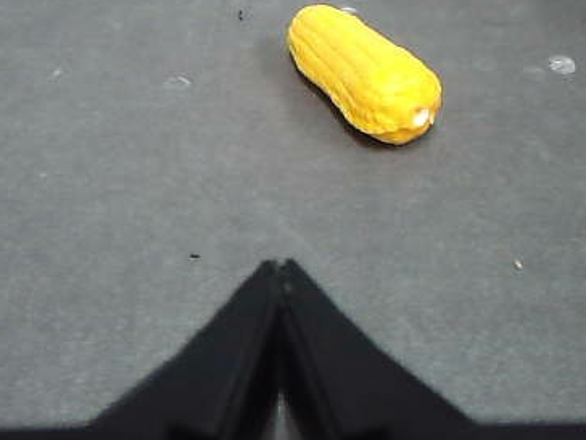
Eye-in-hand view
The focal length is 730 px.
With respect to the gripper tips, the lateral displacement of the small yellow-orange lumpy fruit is 4.2 centimeters right.
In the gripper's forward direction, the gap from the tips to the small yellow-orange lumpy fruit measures 25.1 centimeters.
